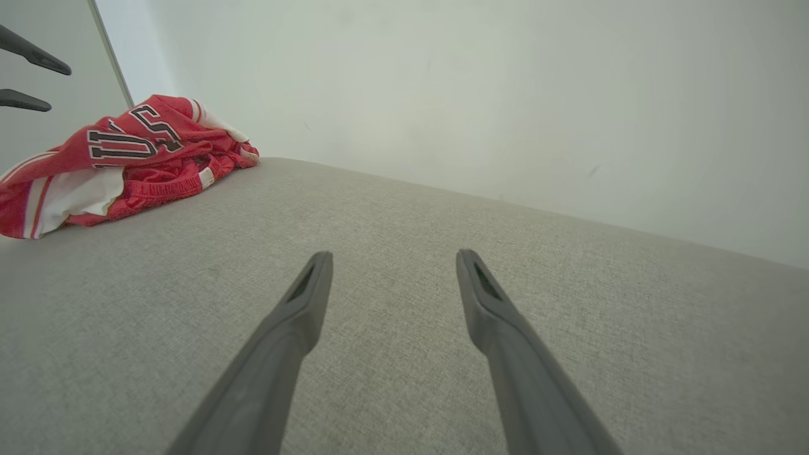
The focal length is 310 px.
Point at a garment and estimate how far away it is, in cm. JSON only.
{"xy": [144, 158], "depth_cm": 33.5}
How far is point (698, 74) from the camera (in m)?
0.338
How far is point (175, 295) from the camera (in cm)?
21.0
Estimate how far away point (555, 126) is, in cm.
44.3
